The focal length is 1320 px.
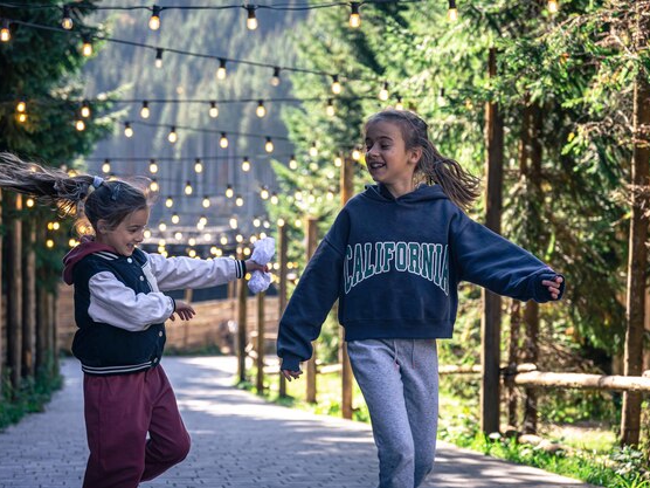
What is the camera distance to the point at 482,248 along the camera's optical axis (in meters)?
6.08

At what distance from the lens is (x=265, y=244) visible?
21.2ft

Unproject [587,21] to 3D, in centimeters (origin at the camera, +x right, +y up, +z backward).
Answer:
(243, 205, -1219)

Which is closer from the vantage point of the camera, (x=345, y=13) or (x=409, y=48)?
(x=409, y=48)

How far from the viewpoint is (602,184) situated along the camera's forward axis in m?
16.5

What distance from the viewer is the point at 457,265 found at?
6153 mm

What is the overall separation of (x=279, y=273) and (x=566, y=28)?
18.3 meters

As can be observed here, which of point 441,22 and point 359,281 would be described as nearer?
point 359,281

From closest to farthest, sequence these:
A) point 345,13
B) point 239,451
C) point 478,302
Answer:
1. point 239,451
2. point 478,302
3. point 345,13

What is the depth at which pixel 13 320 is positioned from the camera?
2241 centimetres

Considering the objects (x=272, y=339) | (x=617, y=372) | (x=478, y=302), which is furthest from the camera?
(x=272, y=339)

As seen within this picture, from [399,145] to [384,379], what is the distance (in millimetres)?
1090

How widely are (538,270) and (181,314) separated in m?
1.72

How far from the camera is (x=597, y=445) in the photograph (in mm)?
17381

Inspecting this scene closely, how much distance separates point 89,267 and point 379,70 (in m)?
28.0

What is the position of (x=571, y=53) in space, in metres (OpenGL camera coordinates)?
(2.31, 1.79, -12.36)

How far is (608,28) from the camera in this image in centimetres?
1299

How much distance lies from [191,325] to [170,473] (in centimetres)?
4519

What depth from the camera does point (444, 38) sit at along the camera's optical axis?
15.1m

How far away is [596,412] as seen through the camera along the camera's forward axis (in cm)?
2066

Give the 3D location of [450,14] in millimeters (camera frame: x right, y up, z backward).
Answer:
(1157, 2110, -12143)

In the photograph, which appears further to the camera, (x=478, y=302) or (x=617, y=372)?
(x=617, y=372)

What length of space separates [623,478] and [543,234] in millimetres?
6458
